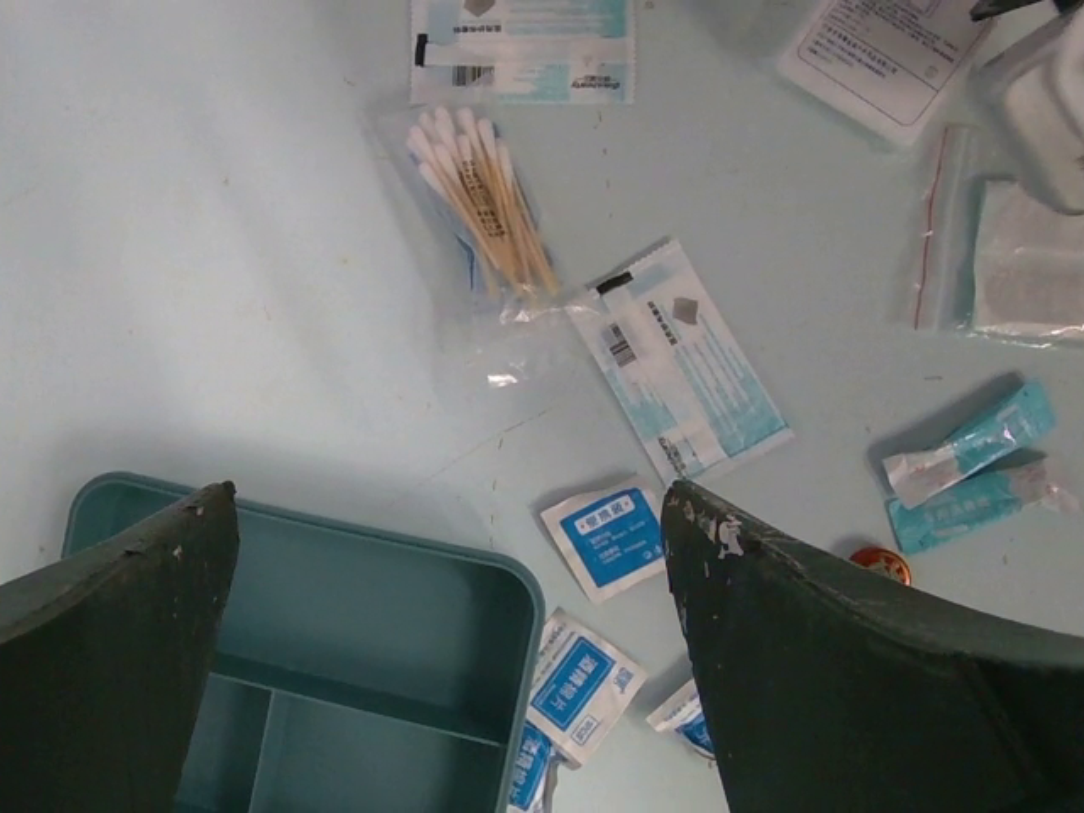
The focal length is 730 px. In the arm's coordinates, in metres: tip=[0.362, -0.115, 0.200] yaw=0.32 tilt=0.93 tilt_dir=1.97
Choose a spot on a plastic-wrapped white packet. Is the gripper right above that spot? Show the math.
Plastic-wrapped white packet: at (590, 678)
Where the gripper would land: (494, 473)
Offset right in the picture ≈ 0.042 m
Offset up in the picture ≈ -0.092 m
Picture right, in the arm's axes = (cos(yaw), sin(yaw)) = (cos(0.32), sin(0.32)) = (0.949, 0.315)
Picture up, in the arm's axes = (-sin(yaw), cos(yaw)) = (-0.315, 0.949)
Move = offset right * picture right + offset up * picture up = 0.042 * (0.949, 0.315) + (-0.092) * (-0.315, 0.949) = (0.069, -0.074) m
Goal = tip + move = (0.362, -0.115) + (0.069, -0.074) = (0.431, -0.189) m
Distance to move = sqrt(0.069^2 + (-0.074)^2) = 0.101 m
Lined up (within 0.02 m)? 0.101 >= 0.02, so no
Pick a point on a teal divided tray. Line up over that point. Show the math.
Teal divided tray: at (366, 693)
Where the gripper would land: (494, 473)
Offset right in the picture ≈ -0.058 m
Offset up in the picture ≈ -0.099 m
Picture right, in the arm's axes = (cos(yaw), sin(yaw)) = (cos(0.32), sin(0.32)) = (0.949, 0.315)
Picture up, in the arm's axes = (-sin(yaw), cos(yaw)) = (-0.315, 0.949)
Move = offset right * picture right + offset up * picture up = -0.058 * (0.949, 0.315) + (-0.099) * (-0.315, 0.949) = (-0.024, -0.112) m
Goal = tip + move = (0.362, -0.115) + (-0.024, -0.112) = (0.338, -0.227) m
Distance to move = sqrt((-0.024)^2 + (-0.112)^2) = 0.115 m
Already lined up (within 0.02 m)? 0.115 >= 0.02, so no
